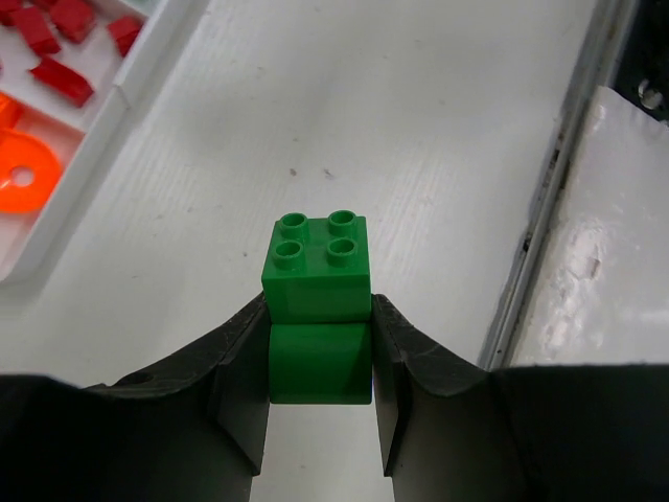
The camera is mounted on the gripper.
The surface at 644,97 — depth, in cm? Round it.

About 41 cm.

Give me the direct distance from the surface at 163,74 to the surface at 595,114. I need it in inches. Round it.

roughly 15 in

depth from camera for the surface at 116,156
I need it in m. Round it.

The surface at 116,156 sits about 0.27 m away.

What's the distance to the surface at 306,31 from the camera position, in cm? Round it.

The camera is 31 cm from the surface at 306,31.

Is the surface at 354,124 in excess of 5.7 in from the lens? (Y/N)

Y

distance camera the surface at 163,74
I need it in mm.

Its depth is about 278 mm.

